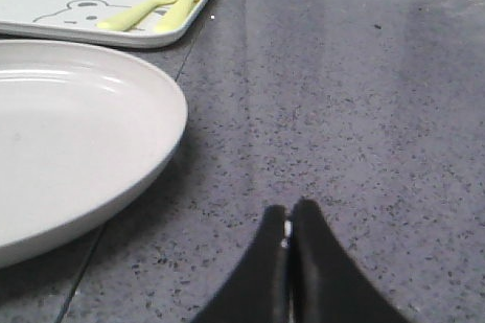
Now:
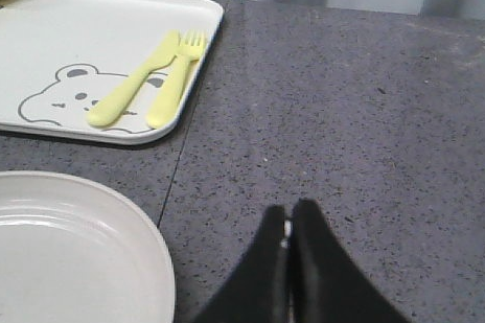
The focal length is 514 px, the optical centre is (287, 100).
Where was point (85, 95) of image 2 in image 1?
[95, 17]
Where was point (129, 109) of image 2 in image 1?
[137, 26]
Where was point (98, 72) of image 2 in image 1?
[107, 5]
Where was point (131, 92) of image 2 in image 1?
[138, 16]
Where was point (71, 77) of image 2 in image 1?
[82, 7]
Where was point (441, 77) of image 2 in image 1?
[434, 20]
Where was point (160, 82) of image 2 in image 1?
[166, 12]
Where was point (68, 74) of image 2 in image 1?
[79, 5]
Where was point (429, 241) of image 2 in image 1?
[427, 114]
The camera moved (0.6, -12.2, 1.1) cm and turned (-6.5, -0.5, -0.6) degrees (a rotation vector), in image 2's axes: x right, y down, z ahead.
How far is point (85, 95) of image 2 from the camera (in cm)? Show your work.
In image 1: (95, 17)
Lens distortion: small
Corrected for the turn = (95, 17) rotated by (6.5, 0.5, 0.6) degrees = (96, -46)
Disparity in y = -46 - 95 = -141 px
Pixels from centre = -46 - 100 = -146 px
Depth = (focal length × move down - pixels from centre × move ahead) / disparity = (514 × (-12.2) - (-146) × 1.1) / (-141) = (-6270.8 - (-160.6)) / (-141) = -6110.2 / (-141) = 43.3 cm
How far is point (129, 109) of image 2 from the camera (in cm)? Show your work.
In image 1: (137, 26)
Lens distortion: small
Corrected for the turn = (137, 26) rotated by (6.5, 0.5, 0.6) degrees = (140, -36)
Disparity in y = -36 - 109 = -145 px
Pixels from centre = -36 - 100 = -136 px
Depth = (focal length × move down - pixels from centre × move ahead) / disparity = (514 × (-12.2) - (-136) × 1.1) / (-145) = (-6270.8 - (-149.6)) / (-145) = -6121.2 / (-145) = 42.2 cm
